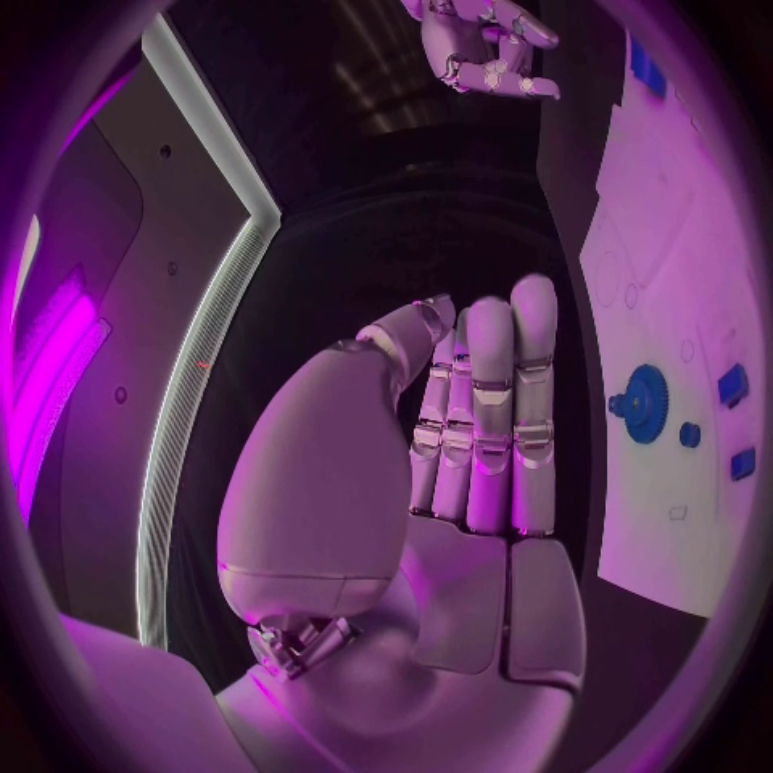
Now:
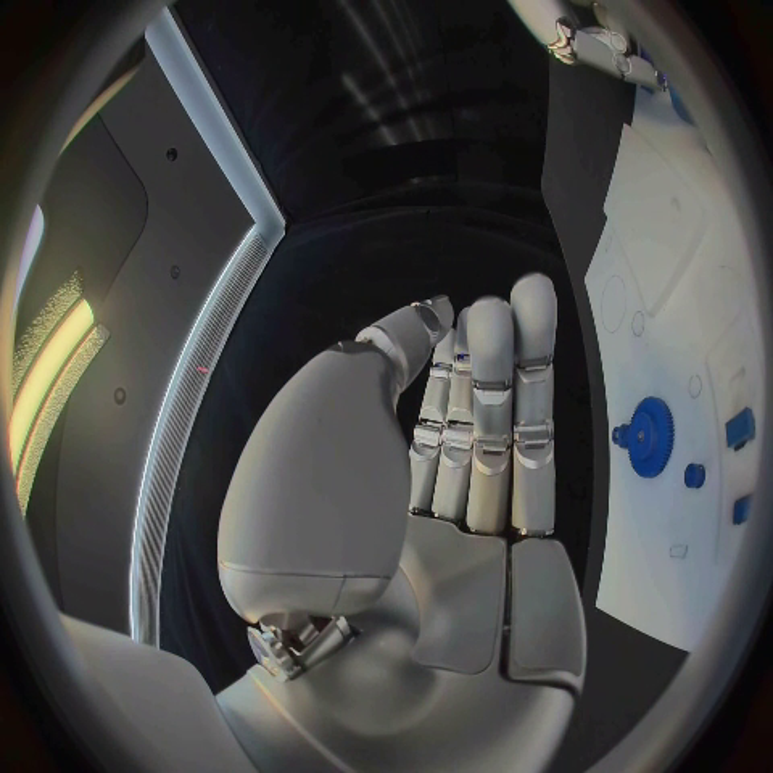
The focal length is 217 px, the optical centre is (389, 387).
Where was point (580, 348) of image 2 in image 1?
[577, 329]
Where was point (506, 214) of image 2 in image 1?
[502, 198]
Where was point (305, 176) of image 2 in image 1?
[299, 167]
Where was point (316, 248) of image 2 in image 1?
[313, 238]
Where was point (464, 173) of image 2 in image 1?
[459, 158]
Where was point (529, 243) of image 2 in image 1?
[525, 226]
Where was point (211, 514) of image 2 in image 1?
[215, 507]
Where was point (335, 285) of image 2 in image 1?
[333, 274]
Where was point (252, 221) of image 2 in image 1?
[247, 213]
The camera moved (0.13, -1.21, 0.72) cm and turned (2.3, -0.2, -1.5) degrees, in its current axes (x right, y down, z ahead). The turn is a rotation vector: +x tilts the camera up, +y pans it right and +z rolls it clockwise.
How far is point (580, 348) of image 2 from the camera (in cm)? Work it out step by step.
Same point in image 1: (577, 329)
Lens distortion: too large to triangulate
Depth by eye ≈ 45.6 cm
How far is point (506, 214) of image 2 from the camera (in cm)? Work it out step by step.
Same point in image 1: (502, 198)
Lens distortion: too large to triangulate
Depth by eye ≈ 64.6 cm
